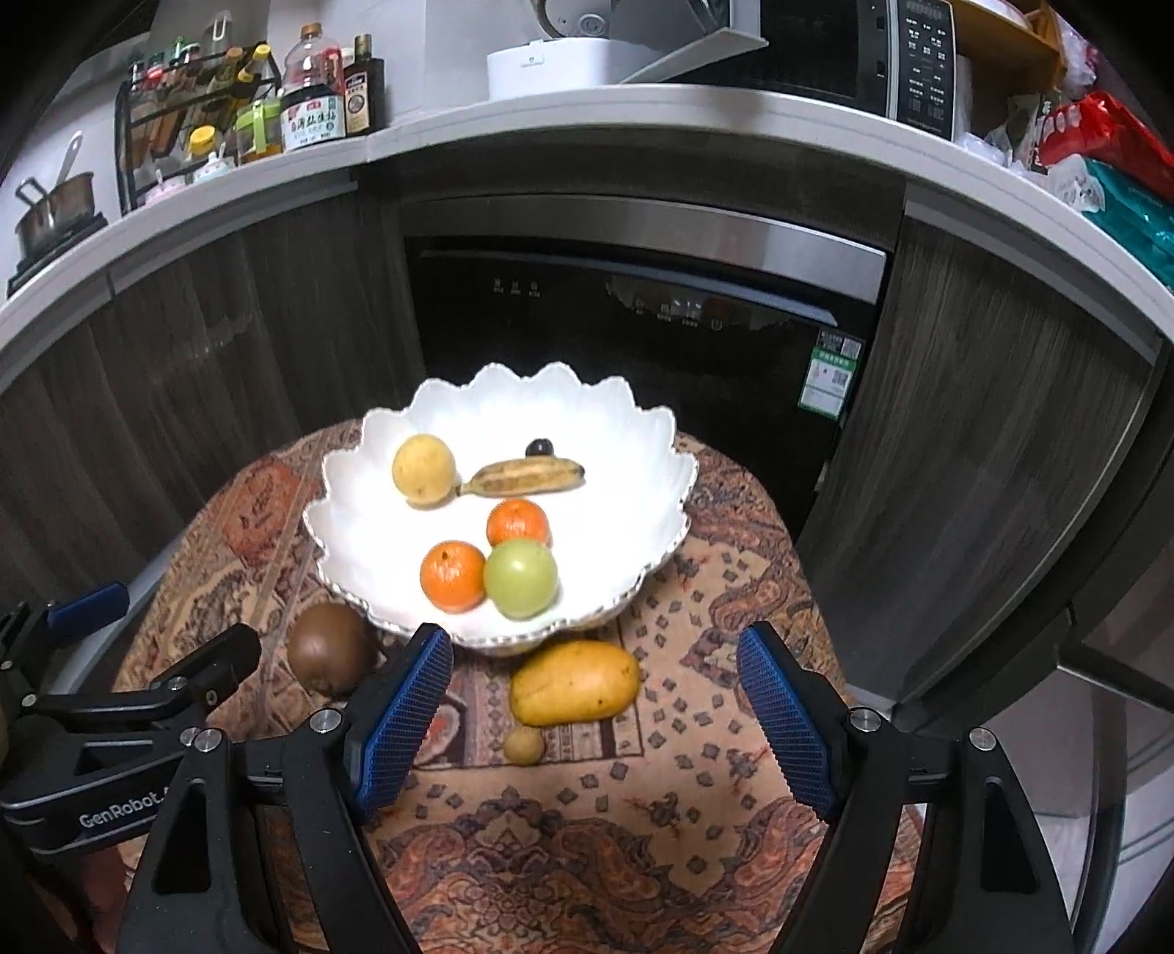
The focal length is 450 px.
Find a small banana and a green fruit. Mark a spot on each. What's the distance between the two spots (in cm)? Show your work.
Small banana: at (527, 475), depth ≈ 36.2 cm
Green fruit: at (519, 568), depth ≈ 27.0 cm
Difference in the image plane ≈ 6.3 cm
Depth difference = 36.2 - 27.0 = 9.2 cm
Total distance = √(difference in the image plane² + depth difference²) = √(6.3² + 9.2²) = 11.2 cm
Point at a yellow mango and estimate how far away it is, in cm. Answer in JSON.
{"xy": [580, 680], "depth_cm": 23.5}
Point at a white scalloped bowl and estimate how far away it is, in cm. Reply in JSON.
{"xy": [617, 528], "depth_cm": 34.9}
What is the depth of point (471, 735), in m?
0.24
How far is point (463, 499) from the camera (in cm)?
37.5
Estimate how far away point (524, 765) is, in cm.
22.3
